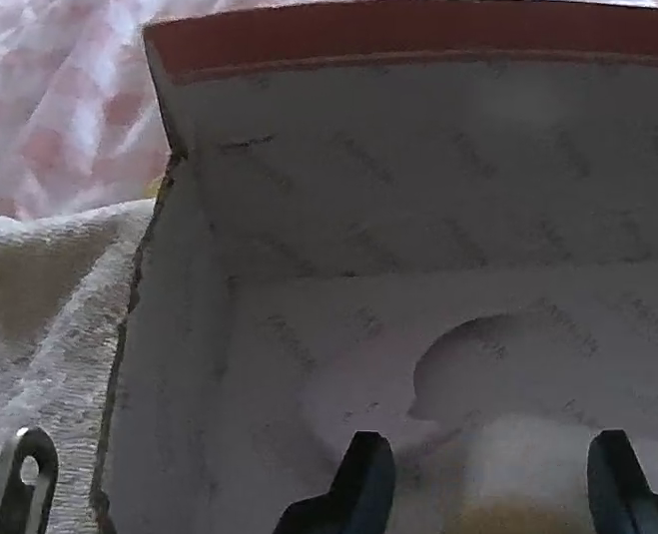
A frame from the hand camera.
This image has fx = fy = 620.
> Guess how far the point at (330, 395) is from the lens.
approx. 0.161 metres
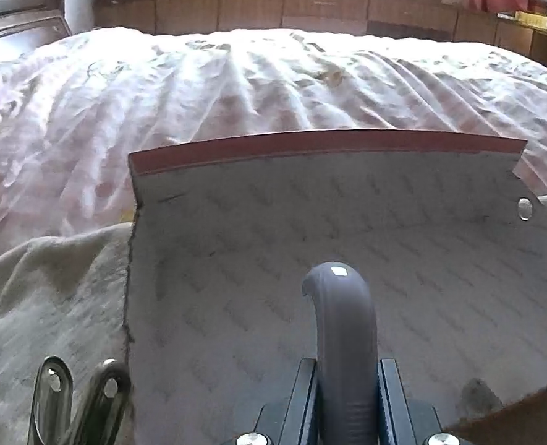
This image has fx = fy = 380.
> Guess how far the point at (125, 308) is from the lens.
approx. 0.178 metres
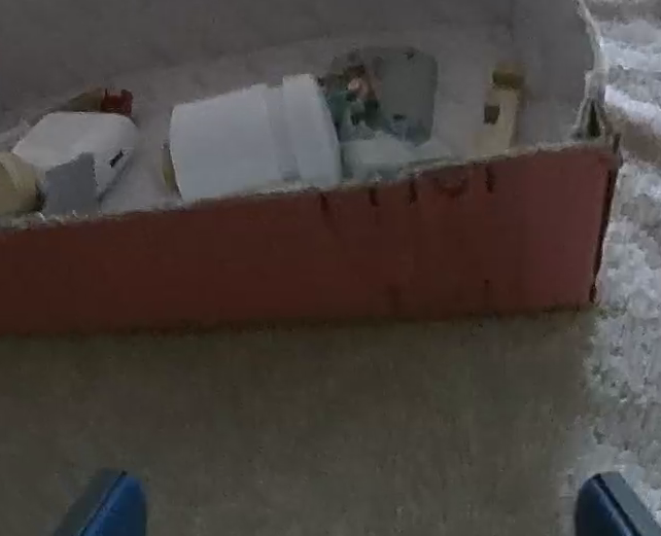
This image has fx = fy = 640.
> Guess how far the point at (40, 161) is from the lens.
approx. 0.219 metres
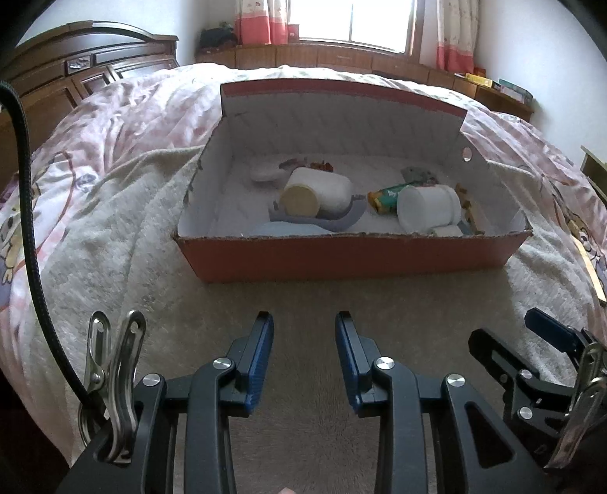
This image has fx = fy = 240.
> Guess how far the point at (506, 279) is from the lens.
approx. 0.167 metres
